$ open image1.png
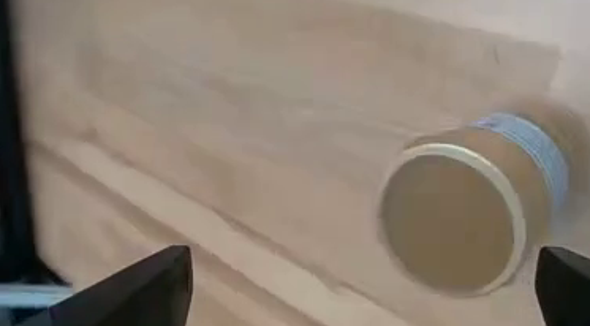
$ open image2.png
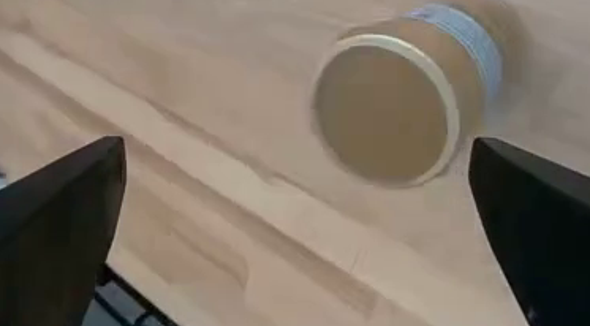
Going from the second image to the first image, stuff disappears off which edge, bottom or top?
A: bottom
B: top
A
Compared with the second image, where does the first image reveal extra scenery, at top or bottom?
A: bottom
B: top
B
